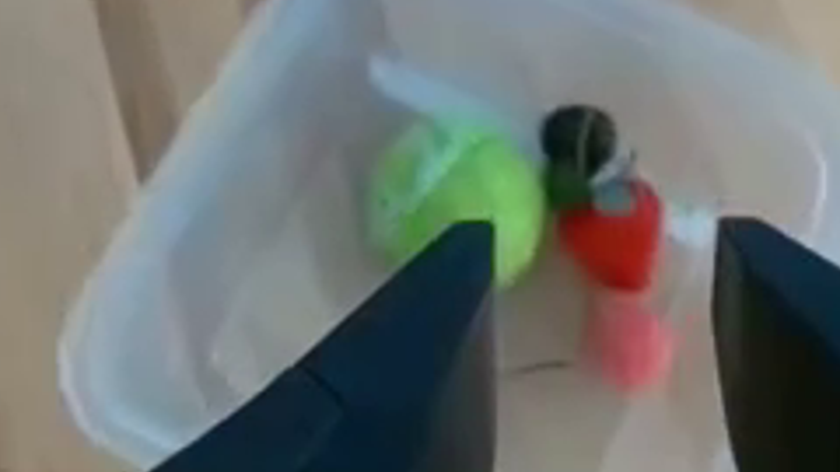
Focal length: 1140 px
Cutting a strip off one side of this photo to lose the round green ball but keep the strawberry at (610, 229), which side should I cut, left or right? left
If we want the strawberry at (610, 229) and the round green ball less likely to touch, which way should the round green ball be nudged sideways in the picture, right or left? left
